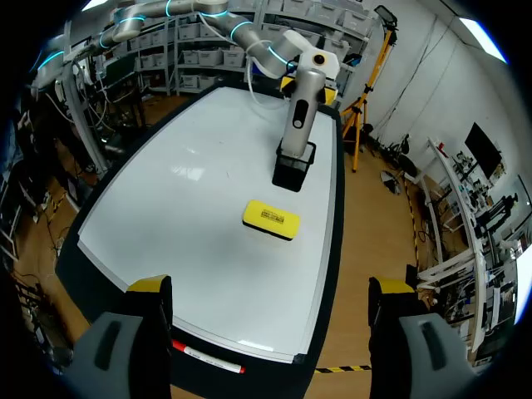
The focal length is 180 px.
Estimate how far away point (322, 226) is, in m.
0.383
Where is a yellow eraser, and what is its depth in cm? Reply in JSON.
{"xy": [264, 218], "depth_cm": 34.1}
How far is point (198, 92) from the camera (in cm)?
203.3
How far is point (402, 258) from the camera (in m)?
1.277
